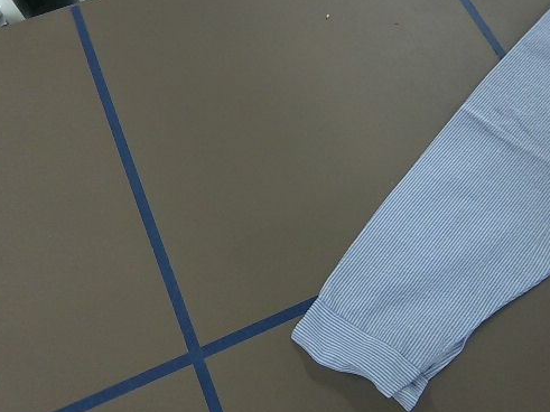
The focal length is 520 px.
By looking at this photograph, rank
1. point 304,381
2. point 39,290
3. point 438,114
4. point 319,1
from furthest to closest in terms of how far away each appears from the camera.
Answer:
point 319,1 > point 438,114 > point 39,290 > point 304,381

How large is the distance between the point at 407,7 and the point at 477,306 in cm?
32.9

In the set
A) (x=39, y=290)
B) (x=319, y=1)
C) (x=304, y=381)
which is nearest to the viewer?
(x=304, y=381)

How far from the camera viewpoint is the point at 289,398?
43.3cm

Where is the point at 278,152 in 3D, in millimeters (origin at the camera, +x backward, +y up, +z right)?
(-508, 52, 3)

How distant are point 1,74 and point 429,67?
441 mm

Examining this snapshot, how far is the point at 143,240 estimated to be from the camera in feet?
1.584

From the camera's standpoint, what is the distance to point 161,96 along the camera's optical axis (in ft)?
1.748

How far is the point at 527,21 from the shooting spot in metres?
0.552

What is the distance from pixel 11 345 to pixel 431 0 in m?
0.536

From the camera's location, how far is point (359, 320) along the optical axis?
44.8cm

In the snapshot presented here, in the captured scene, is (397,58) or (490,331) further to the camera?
(397,58)

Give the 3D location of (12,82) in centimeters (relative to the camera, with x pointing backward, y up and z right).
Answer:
(-54.4, 12.6, -26.6)

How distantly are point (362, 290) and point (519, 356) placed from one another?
14.4 centimetres

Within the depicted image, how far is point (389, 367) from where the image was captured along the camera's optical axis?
42.6 cm

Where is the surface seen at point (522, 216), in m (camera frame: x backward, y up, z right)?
(-0.477, -0.010, 0.233)

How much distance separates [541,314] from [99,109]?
46.0 cm

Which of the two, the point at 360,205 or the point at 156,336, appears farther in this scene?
the point at 360,205

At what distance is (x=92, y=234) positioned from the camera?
0.486 metres

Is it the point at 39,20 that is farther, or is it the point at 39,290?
the point at 39,20

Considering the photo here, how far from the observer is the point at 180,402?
43.5 cm

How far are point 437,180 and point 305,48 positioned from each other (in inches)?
7.77

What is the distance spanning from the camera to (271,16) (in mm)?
563
